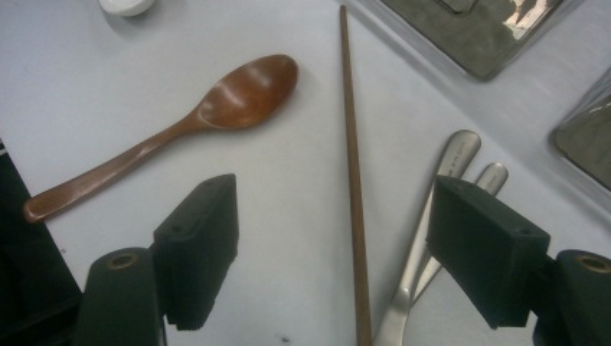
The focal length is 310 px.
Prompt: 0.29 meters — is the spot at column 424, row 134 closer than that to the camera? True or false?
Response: True

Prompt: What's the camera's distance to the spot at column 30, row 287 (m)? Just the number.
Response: 0.186

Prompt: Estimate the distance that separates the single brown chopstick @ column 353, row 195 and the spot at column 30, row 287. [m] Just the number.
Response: 0.200

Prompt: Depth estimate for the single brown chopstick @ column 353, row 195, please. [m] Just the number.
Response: 0.183

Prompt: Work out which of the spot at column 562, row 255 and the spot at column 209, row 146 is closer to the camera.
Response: spot at column 562, row 255

